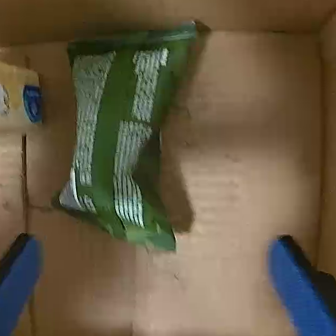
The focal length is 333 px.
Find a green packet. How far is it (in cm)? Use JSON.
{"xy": [124, 133], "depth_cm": 15.8}
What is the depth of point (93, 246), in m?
0.209
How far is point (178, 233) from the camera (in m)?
0.199
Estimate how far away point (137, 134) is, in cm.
15.9
